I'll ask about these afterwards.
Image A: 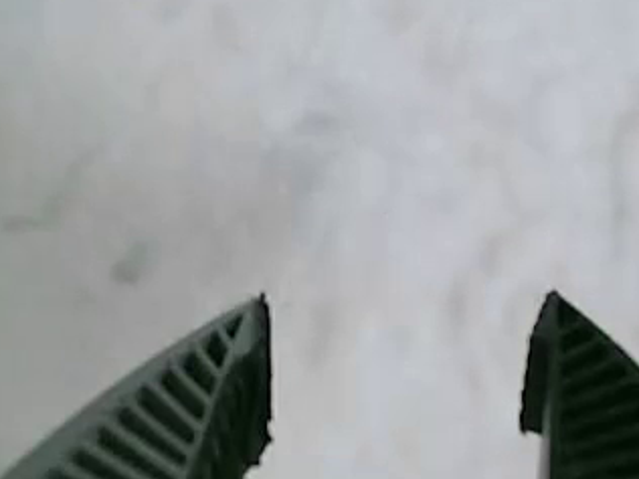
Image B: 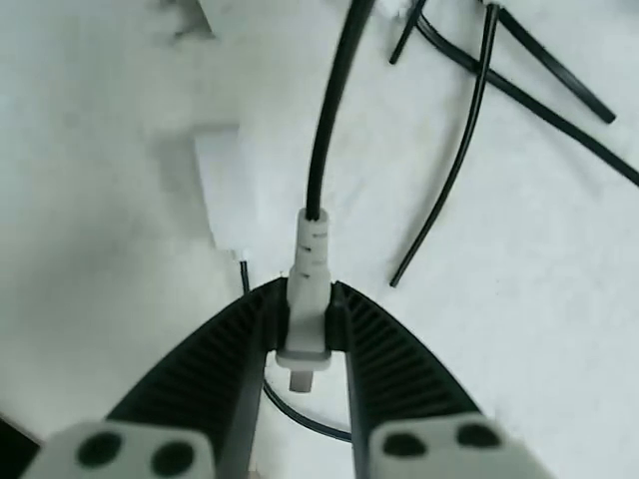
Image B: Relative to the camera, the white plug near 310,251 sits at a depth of four inches.
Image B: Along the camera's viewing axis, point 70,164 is eight inches out.
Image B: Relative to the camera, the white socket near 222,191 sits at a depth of seven inches.
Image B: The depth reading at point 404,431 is three inches.
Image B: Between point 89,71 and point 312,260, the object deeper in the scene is point 89,71.
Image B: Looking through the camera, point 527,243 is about eight inches away.
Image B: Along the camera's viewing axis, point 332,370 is nine inches out.
